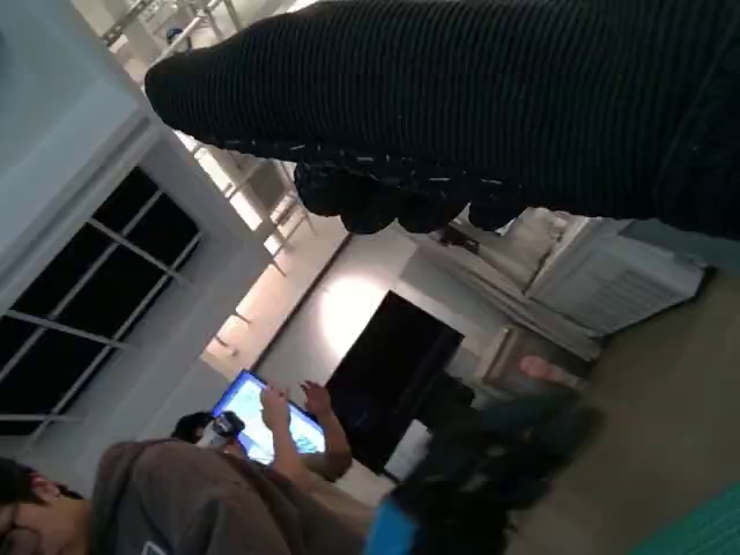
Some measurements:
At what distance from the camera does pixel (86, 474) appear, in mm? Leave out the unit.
1685
